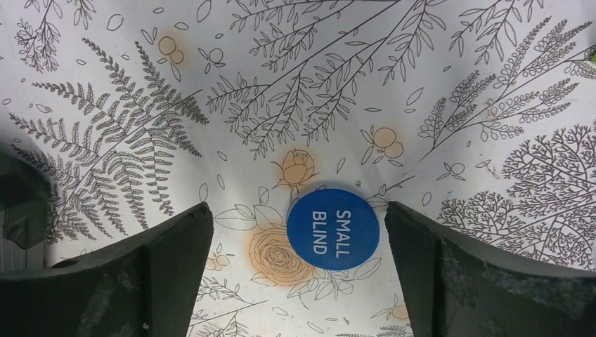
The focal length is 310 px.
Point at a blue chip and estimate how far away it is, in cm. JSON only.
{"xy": [332, 219], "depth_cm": 15.6}
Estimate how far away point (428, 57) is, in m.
0.124
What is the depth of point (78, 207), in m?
0.189
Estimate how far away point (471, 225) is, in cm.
14.8
